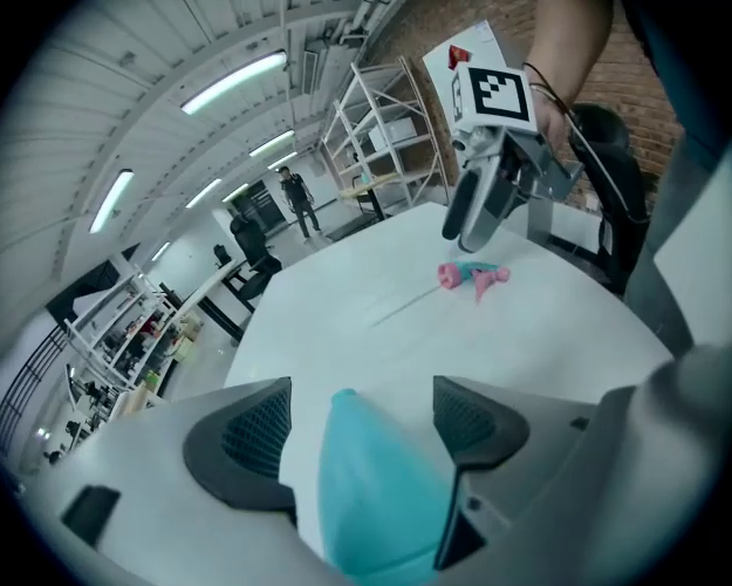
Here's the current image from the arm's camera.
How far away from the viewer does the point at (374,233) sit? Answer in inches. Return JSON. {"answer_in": 19.7}
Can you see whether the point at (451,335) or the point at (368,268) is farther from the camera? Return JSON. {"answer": "point at (368,268)"}
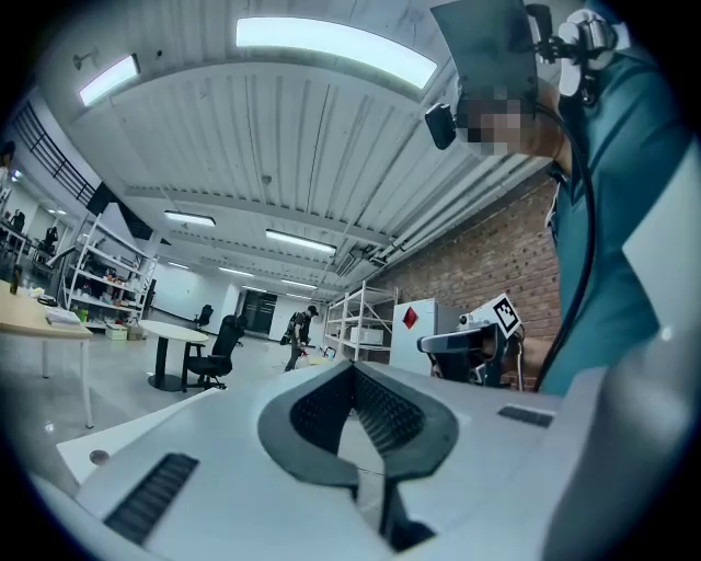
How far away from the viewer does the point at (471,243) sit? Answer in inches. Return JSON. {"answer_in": 60.2}
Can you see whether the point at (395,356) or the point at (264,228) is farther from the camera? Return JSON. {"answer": "point at (264,228)"}
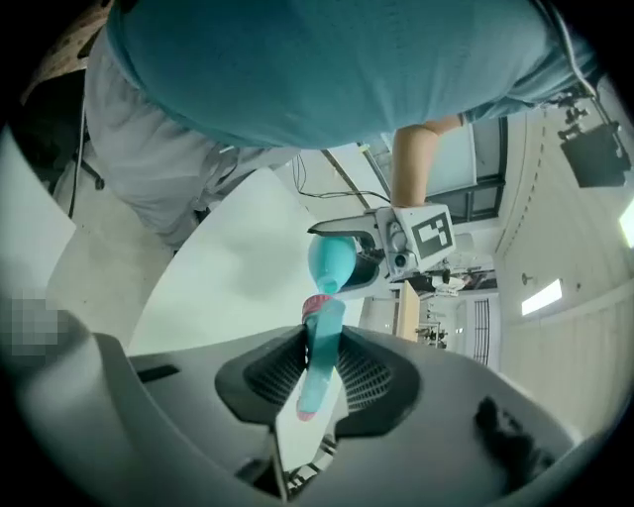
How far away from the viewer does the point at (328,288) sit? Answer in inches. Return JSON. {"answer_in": 7.1}
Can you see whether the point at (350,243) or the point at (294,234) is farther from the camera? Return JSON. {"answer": "point at (294,234)"}
